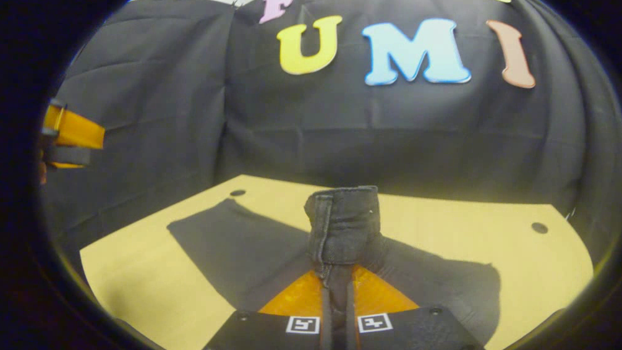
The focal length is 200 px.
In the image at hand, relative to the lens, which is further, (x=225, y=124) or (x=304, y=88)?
(x=225, y=124)

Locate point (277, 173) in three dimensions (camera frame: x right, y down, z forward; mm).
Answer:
(-164, -11, 1006)

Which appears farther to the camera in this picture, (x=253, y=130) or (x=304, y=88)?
(x=253, y=130)

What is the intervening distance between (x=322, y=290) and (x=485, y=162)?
2.274 ft

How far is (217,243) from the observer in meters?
0.363

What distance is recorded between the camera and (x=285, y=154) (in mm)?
951

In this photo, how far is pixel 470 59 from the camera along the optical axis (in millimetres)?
401

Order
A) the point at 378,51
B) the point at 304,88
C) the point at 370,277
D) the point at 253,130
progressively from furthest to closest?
the point at 253,130 > the point at 304,88 > the point at 378,51 > the point at 370,277

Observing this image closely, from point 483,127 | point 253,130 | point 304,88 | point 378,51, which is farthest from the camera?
point 253,130

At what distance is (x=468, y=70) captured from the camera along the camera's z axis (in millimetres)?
422

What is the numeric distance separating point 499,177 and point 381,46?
0.670 metres

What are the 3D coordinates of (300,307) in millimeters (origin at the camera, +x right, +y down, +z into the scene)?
(-7, 74, 81)

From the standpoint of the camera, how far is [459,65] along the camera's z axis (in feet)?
1.436

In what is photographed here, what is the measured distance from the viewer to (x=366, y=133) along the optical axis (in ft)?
2.314

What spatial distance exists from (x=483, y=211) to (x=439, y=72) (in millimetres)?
504

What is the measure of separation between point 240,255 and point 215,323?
16.2 cm

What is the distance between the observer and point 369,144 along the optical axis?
709mm

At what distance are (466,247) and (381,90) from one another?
0.610m

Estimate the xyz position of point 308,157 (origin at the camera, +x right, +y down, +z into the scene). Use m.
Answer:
(-0.012, -0.088, 0.878)

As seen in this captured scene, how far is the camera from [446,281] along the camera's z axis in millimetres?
195

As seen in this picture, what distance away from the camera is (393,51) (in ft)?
1.821

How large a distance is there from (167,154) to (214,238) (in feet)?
3.013
